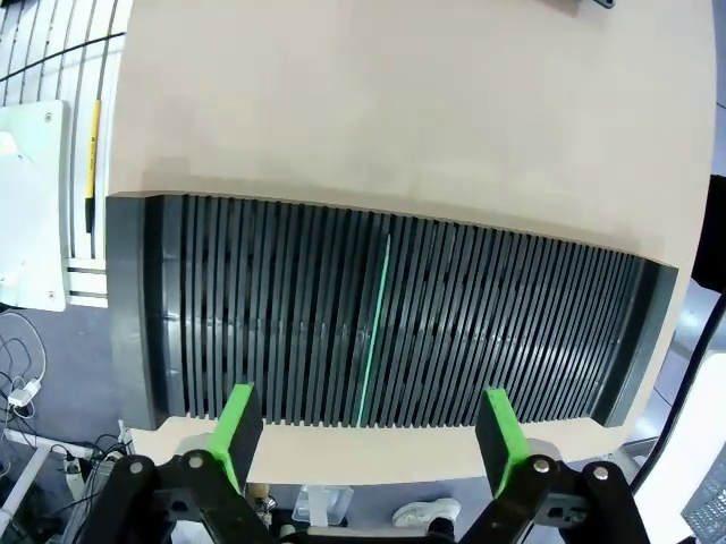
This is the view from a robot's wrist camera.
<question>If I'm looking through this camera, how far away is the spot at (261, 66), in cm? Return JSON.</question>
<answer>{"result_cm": 25.2}</answer>
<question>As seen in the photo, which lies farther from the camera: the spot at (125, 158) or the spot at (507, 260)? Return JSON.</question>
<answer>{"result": "spot at (507, 260)"}</answer>
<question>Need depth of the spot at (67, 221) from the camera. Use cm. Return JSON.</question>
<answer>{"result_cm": 37.3}</answer>
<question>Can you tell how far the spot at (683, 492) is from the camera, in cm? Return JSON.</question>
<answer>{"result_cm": 57.5}</answer>
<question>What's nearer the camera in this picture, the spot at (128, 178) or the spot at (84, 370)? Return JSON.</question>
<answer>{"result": "spot at (128, 178)"}</answer>
